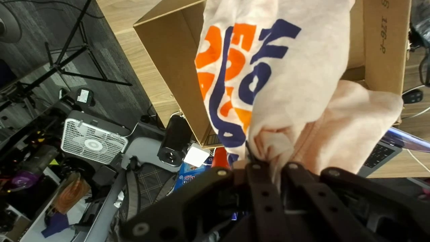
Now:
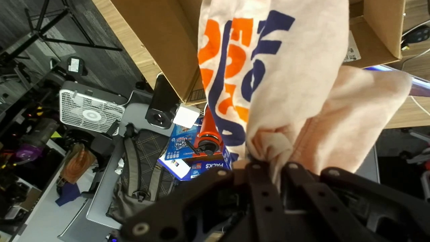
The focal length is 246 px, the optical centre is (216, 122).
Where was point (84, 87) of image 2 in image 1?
[89, 117]
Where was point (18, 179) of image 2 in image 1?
[8, 207]
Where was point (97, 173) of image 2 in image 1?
[92, 205]
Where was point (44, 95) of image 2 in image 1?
[49, 123]
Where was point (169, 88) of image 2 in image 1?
[181, 126]
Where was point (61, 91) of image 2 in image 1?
[67, 120]
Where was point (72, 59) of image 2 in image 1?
[82, 91]
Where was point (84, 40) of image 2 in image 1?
[97, 74]
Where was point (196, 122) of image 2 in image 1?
[205, 161]
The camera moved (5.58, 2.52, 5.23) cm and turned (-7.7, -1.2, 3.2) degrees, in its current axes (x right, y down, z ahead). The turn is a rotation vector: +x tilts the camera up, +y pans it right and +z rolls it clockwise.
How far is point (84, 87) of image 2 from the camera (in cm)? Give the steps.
Match in image 1: (89, 117)
Lens distortion: small
Without the rotation = (89, 117) rotated by (7.7, 1.2, -3.2) degrees = (93, 91)
Disparity in x = 93 - 84 = 9 px, too small to triangulate
Estimated depth ~ 202.8 cm
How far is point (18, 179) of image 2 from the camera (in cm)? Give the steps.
Match in image 1: (8, 207)
Lens distortion: small
Without the rotation = (8, 207) rotated by (7.7, 1.2, -3.2) degrees = (28, 181)
Disparity in x = 28 - 18 = 10 px
Pixels from centre = 28 - 216 = -188 px
Depth = (focal length * move right - pixels from centre * move ahead) / disparity = (246 * 5.58 - (-188) * 5.23) / 10 = (1372.68 - (-983.24)) / 10 = 2355.92 / 10 = 235.6 cm
